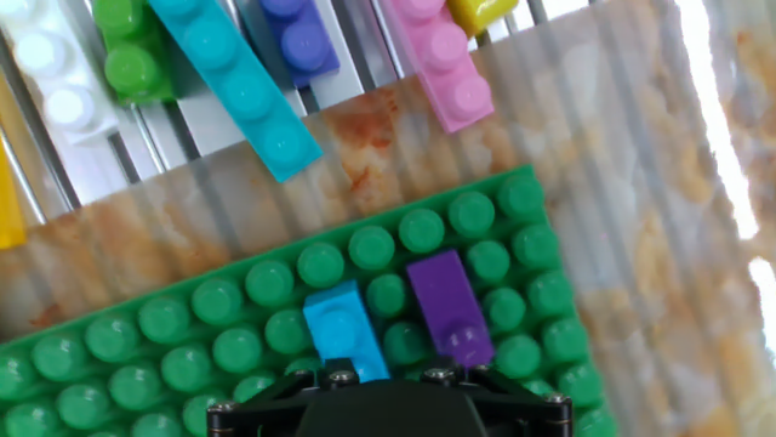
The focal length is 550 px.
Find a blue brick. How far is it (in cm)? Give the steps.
Position in the image: (292, 138)
Edges: (215, 92), (257, 62)
Size in pixels = √((257 - 215)² + (92 - 62)²) = 52 px
Actual size ≈ 2.9 cm
Depth = focal length · actual size / size in pixels = 550 · 2.9 / 52 = 30.7 cm
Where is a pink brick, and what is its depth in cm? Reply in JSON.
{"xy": [432, 35], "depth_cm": 31.6}
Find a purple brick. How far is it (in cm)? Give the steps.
Position in the image: (438, 273)
Edges: (427, 322), (477, 303)
Size in pixels = √((477 - 427)² + (322 - 303)²) = 53 px
Actual size ≈ 3.1 cm
Depth = focal length · actual size / size in pixels = 550 · 3.1 / 53 = 32.2 cm
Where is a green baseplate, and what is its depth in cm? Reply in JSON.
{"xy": [119, 374], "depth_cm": 32.2}
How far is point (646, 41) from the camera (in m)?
0.37
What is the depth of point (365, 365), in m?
0.30
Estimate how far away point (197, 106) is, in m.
0.34
